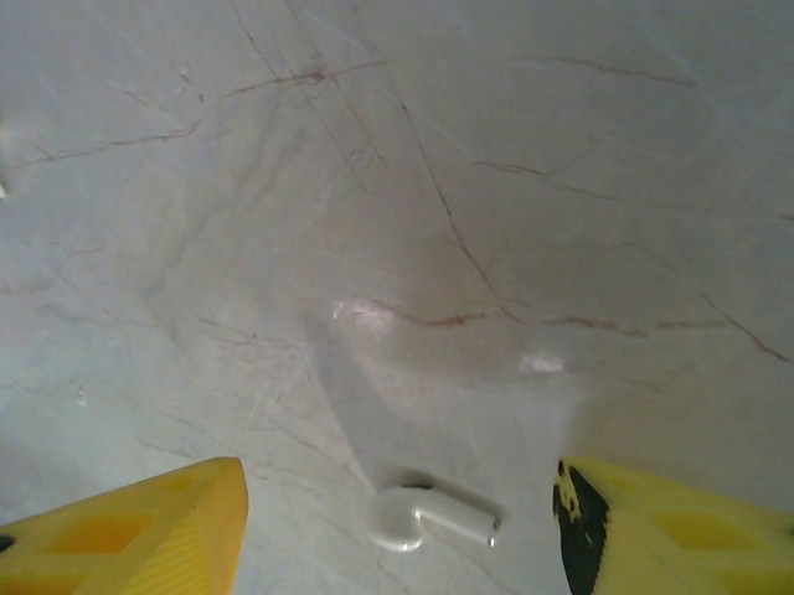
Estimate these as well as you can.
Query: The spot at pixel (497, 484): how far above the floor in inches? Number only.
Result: 0.0
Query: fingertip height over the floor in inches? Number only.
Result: 0.8
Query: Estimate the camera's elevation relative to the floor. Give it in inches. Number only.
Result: 3.3
